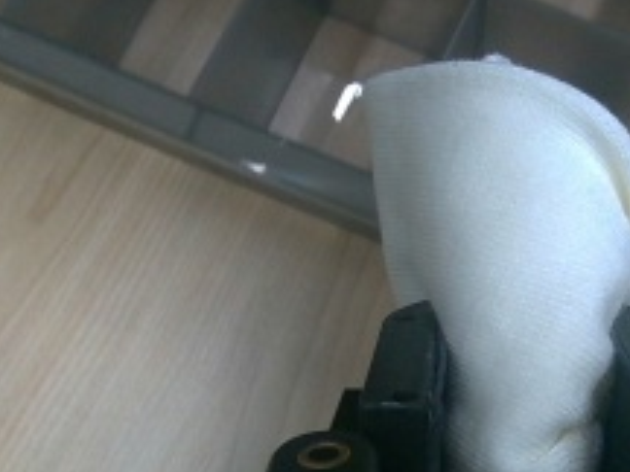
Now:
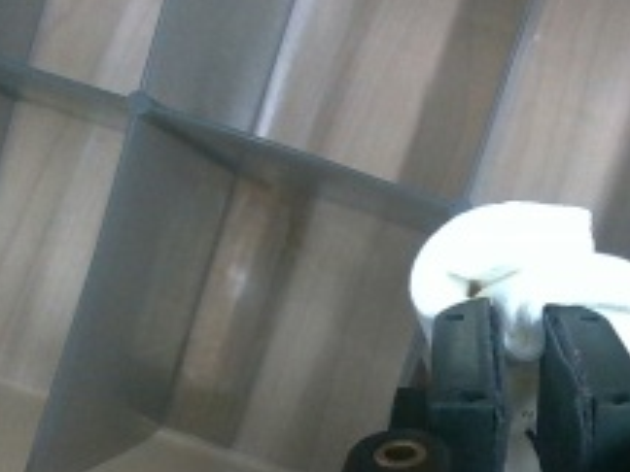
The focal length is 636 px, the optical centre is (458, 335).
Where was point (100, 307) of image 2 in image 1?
[243, 26]
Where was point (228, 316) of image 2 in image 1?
[303, 110]
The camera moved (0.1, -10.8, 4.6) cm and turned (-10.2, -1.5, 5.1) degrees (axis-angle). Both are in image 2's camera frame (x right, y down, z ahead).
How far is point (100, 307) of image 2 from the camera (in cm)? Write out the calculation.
Same point in image 1: (243, 26)
Lens distortion: small
Corrected for the turn = (243, 26) rotated by (10.2, 1.5, -5.1) degrees = (205, -102)
Shift in y = -102 - 307 = -409 px
Pixels from centre = -102 - 335 = -437 px
Depth = (focal length · move down - pixels from centre · move ahead) / shift = (636 · (-10.8) - (-437) · 4.6) / (-409) = (-6868.8 - (-2010.2)) / (-409) = -4858.6 / (-409) = 11.9 cm
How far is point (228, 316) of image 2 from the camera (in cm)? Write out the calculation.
Same point in image 1: (303, 110)
Lens distortion: small
Corrected for the turn = (303, 110) rotated by (10.2, 1.5, -5.1) degrees = (282, -10)
Shift in y = -10 - 316 = -326 px
Pixels from centre = -10 - 335 = -345 px
Depth = (focal length · move down - pixels from centre · move ahead) / shift = (636 · (-10.8) - (-345) · 4.6) / (-326) = (-6868.8 - (-1587)) / (-326) = -5281.8 / (-326) = 16.2 cm
